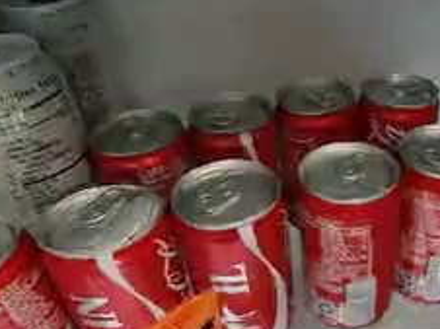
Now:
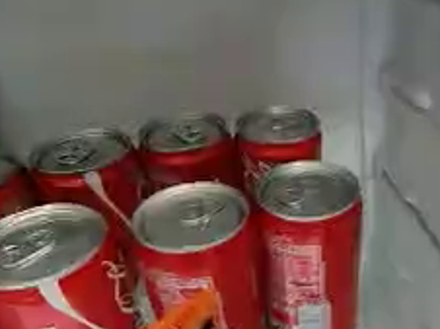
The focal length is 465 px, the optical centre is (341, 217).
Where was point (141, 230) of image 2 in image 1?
[307, 184]
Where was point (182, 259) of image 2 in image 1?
[347, 210]
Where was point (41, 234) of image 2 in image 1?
[227, 185]
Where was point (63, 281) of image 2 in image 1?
[255, 224]
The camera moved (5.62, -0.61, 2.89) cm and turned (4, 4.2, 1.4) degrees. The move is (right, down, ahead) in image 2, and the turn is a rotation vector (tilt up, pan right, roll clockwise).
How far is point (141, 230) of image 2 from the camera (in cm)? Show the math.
Match in image 1: (307, 184)
Lens distortion: small
Corrected for the turn = (307, 184) rotated by (-4, -4.2, -1.4) degrees = (272, 218)
Parallax in x = 272 - 141 = 131 px
Pixels from centre = 272 - 341 = -69 px
Depth = (focal length * move right - pixels from centre * move ahead) / parallax = (465 * 5.62 - (-69) * 2.89) / 131 = (2613.3 - (-199.41)) / 131 = 2812.71 / 131 = 21.5 cm
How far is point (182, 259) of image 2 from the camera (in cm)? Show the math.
Match in image 1: (347, 210)
Lens distortion: small
Corrected for the turn = (347, 210) rotated by (-4, -4.2, -1.4) degrees = (313, 243)
Parallax in x = 313 - 182 = 131 px
Pixels from centre = 313 - 341 = -28 px
Depth = (focal length * move right - pixels from centre * move ahead) / parallax = (465 * 5.62 - (-28) * 2.89) / 131 = (2613.3 - (-80.92)) / 131 = 2694.22 / 131 = 20.6 cm
